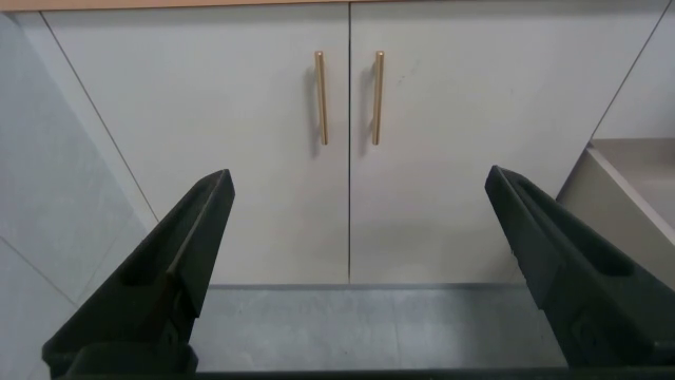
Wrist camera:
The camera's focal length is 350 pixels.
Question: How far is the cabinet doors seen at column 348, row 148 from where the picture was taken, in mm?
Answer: 570 mm.

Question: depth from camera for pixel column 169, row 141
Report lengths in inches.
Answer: 22.1 in.

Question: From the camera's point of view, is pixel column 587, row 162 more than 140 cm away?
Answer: No.

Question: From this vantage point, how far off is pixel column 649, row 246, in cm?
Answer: 46.8 cm.

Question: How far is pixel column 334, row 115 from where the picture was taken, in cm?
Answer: 52.7 cm.

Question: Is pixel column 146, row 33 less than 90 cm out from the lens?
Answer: Yes.

